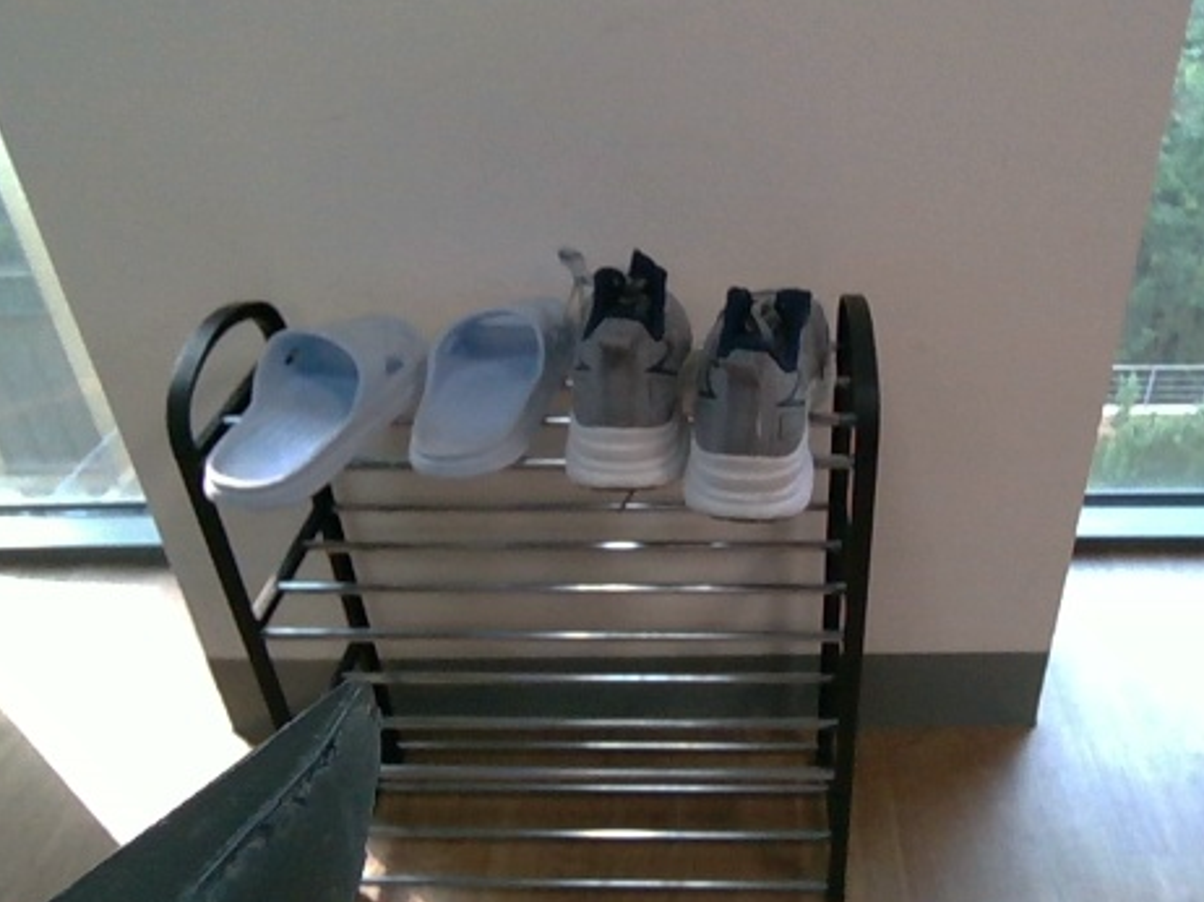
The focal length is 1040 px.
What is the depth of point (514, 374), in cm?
69.5
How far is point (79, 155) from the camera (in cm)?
73.8
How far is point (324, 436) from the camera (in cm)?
64.9
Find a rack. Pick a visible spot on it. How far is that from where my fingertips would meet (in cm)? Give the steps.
Where the fingertips would meet: at (809, 720), depth ~ 10.0 cm
Rack: at (642, 624), depth ~ 101.3 cm
Forward = object depth - fingertip depth = 101.3 - 10.0 = 91.3 cm
Right of the fingertips ~ -9.1 cm
Down from the fingertips ~ 11.1 cm
Straight-line distance = sqrt(forward**2 + right**2 + down**2) = sqrt(91.3**2 + (-9.1)**2 + 11.1**2) = 92.4 cm
